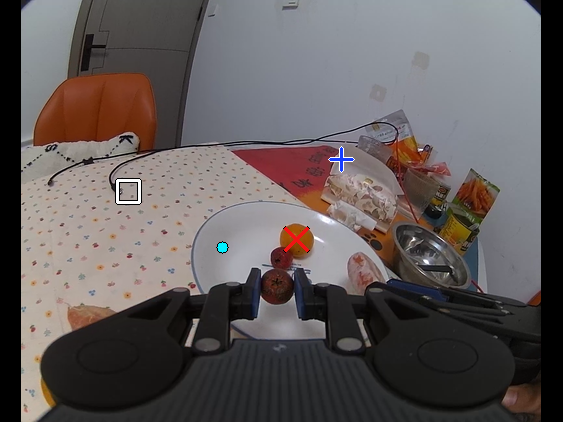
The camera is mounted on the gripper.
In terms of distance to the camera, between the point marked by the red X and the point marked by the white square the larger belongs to the point marked by the white square.
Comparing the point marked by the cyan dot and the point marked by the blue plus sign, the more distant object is the point marked by the blue plus sign.
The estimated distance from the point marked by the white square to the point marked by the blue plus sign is 35.3 cm.
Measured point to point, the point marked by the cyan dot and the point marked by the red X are 8.1 cm apart.
